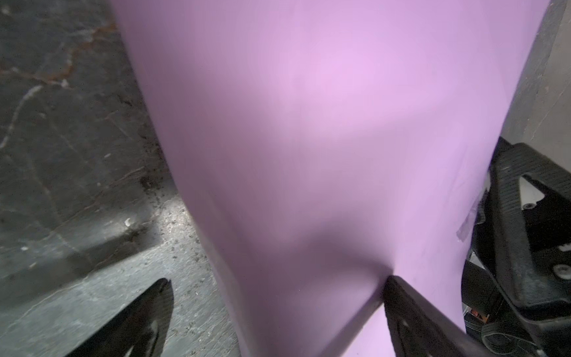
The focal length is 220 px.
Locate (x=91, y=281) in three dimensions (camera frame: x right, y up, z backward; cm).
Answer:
(-8.7, -4.3, -9.9)

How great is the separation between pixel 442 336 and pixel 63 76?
0.14m

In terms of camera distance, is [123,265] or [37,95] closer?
[37,95]

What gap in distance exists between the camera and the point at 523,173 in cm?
10.7

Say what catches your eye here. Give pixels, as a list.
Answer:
- paper (304, 116)

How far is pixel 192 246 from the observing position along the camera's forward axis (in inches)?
4.79

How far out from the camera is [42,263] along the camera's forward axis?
87mm

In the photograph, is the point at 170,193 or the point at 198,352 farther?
the point at 198,352

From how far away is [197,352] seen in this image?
14.7cm

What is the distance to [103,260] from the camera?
99 mm

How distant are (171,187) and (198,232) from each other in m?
0.03

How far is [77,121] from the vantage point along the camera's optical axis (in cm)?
7.9

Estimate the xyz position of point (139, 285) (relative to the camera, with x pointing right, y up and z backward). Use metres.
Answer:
(-0.074, -0.050, -0.112)

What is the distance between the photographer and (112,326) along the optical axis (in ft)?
0.24

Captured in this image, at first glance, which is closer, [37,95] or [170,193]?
[37,95]

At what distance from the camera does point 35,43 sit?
0.220ft

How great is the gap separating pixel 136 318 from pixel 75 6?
0.336 feet
